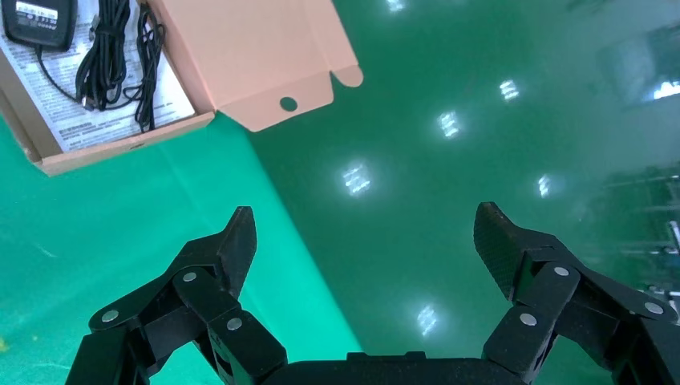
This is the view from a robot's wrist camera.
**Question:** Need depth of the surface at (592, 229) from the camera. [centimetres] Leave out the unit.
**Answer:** 85

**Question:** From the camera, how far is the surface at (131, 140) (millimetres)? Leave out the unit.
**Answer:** 373

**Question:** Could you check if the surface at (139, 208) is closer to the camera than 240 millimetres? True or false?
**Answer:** False

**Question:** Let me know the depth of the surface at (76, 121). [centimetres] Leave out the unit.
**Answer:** 38

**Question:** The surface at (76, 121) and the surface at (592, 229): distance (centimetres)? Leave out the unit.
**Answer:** 104

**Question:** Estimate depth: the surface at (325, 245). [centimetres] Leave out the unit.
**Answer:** 55

